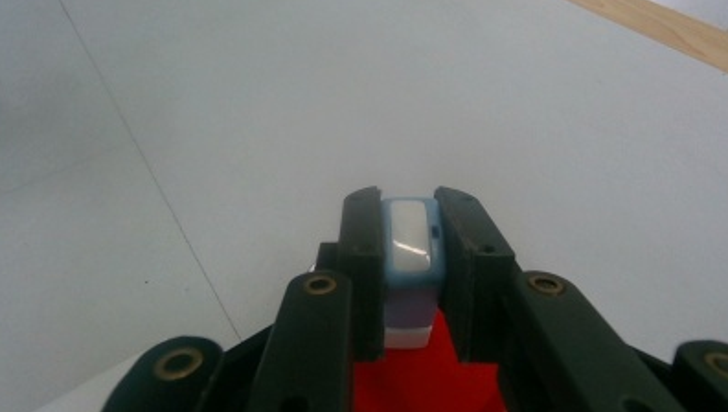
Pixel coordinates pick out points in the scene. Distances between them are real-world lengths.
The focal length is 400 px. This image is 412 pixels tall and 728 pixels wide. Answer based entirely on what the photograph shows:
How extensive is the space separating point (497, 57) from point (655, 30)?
0.156 metres

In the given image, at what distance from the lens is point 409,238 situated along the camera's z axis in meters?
0.090

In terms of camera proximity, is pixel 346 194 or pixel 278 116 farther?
pixel 278 116

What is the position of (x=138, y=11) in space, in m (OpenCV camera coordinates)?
(-0.154, -0.133, 0.274)

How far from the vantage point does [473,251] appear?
0.241 feet

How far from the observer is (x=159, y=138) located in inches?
7.86

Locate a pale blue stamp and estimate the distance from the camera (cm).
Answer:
(407,238), 9.0 cm

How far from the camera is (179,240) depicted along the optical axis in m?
0.165

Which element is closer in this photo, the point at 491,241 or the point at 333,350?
the point at 333,350

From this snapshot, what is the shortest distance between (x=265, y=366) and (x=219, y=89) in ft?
0.664

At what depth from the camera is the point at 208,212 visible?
0.566ft

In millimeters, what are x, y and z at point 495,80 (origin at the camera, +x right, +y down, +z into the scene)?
(75, -72, 226)

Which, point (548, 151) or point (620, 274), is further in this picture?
point (548, 151)

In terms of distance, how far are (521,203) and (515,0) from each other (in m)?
0.186

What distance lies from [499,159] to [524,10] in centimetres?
14.9

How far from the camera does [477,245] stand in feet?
0.247

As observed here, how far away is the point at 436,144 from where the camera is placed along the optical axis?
19.6cm

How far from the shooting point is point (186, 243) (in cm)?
16.4
